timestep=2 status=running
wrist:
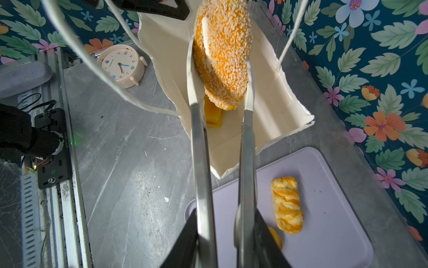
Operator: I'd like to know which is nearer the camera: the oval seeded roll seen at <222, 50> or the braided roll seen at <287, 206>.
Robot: Closer: the oval seeded roll
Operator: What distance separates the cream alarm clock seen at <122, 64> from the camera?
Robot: 450 mm or so.
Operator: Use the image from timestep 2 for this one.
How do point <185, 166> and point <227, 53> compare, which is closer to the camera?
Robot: point <227, 53>
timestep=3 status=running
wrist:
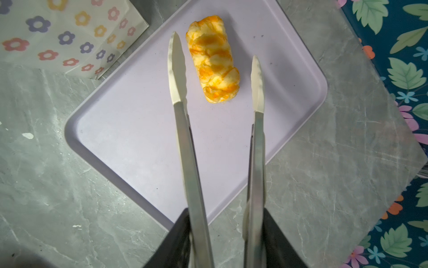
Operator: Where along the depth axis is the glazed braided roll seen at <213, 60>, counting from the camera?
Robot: Estimated at 207 mm.
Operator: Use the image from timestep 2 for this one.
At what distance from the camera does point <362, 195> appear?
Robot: Looks like 385 mm.
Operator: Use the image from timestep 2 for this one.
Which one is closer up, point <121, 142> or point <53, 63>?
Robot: Point <121, 142> is nearer.
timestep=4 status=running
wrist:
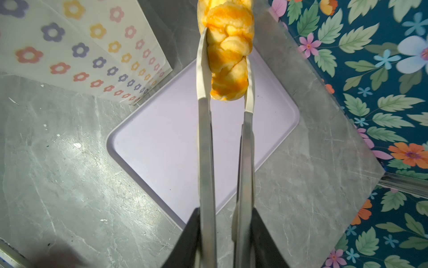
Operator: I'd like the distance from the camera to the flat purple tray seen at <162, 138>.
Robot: The depth is 322 mm.
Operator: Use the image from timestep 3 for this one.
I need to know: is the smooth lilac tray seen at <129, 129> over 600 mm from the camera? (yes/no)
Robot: No.
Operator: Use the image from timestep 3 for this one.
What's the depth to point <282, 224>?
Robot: Maybe 312 mm.
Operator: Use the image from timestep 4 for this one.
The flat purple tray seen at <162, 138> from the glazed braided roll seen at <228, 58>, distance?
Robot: Roughly 243 mm in a straight line.
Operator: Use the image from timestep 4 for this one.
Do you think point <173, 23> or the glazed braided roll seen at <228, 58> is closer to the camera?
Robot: Looks like the glazed braided roll seen at <228, 58>.
